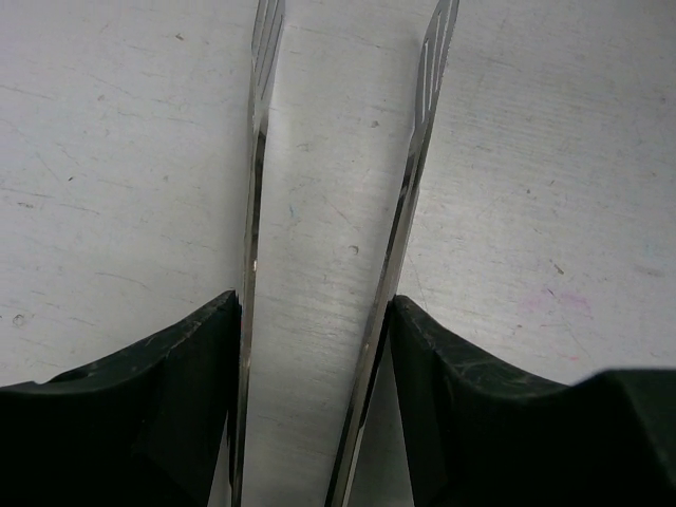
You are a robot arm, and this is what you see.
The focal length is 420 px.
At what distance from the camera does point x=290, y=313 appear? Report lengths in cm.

About 15.2 cm.

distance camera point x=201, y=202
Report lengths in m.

Close to 0.161 m.

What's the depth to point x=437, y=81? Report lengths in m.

About 0.179 m.

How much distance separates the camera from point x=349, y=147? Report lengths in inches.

6.7 in.

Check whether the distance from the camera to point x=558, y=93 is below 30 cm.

yep

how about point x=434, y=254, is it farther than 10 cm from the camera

yep

